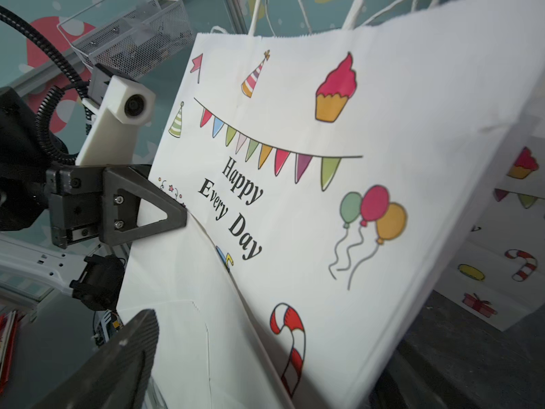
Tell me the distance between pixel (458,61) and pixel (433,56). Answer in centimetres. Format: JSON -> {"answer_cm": 0.7}
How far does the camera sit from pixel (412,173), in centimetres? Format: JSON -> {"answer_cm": 7.2}
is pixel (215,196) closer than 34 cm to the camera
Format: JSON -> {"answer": true}
